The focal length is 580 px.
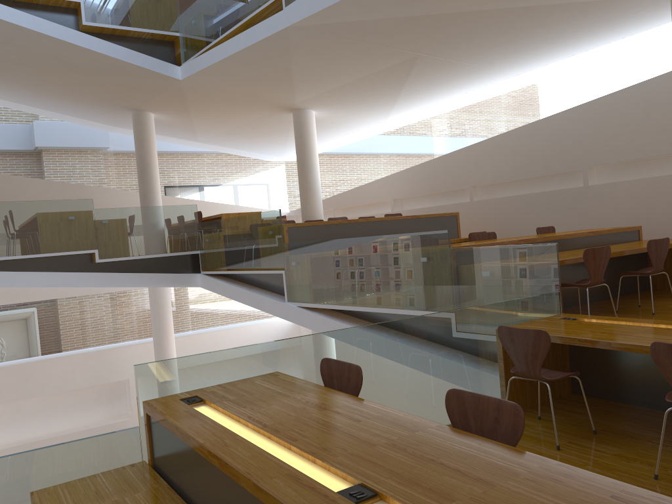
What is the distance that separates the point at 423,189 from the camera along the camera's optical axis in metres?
11.1

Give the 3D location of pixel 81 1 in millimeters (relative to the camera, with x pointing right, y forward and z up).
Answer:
(-3824, 8752, 3765)

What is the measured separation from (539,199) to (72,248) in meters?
7.06

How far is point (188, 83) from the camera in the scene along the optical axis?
9728mm

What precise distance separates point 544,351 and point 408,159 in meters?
8.52

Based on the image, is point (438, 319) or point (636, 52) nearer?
point (438, 319)

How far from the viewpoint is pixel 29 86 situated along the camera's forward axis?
11027 mm

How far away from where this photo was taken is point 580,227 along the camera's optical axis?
8.39 meters

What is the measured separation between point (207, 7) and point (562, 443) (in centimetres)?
780

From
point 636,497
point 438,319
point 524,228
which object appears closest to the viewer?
point 636,497

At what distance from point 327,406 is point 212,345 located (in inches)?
485

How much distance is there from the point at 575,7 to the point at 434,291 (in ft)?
12.5

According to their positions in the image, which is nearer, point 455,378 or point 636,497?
point 636,497

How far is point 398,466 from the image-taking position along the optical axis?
1.83m

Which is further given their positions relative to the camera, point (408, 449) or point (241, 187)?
point (241, 187)

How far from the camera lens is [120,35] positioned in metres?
9.31

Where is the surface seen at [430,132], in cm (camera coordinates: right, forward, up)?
(178, 1099, 225)

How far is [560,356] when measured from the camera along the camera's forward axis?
172 inches

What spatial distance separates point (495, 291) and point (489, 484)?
3472 mm

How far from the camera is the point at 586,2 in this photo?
651cm

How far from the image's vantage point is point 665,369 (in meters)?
2.82

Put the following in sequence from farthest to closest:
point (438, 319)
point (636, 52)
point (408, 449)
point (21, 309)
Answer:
point (21, 309)
point (636, 52)
point (438, 319)
point (408, 449)

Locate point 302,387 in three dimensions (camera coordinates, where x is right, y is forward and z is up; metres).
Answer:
(-0.17, 2.91, -0.68)
